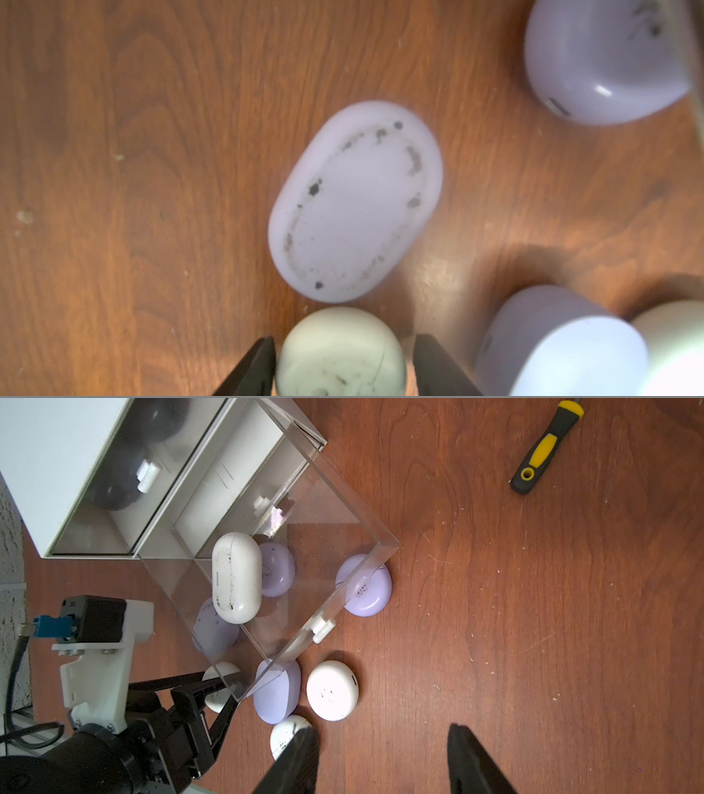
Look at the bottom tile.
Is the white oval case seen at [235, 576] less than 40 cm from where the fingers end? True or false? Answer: true
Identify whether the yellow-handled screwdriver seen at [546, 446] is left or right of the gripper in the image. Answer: right
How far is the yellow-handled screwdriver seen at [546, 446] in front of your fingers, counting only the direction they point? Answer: 15.2 cm
